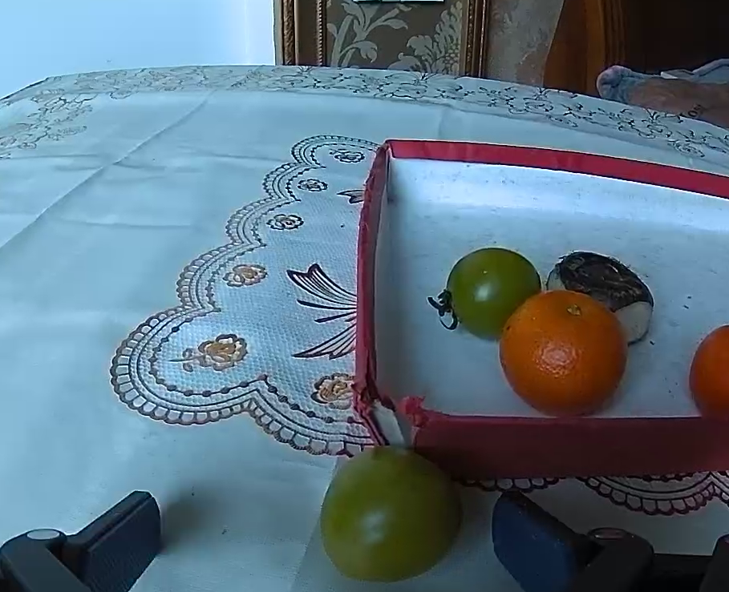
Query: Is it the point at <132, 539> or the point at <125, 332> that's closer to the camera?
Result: point at <132, 539>
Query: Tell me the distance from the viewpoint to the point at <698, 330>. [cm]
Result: 23.8
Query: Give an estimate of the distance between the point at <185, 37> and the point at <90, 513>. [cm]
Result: 80.4
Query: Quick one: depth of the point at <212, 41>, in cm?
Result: 81.0
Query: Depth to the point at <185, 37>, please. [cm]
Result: 79.5
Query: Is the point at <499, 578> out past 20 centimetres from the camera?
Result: No
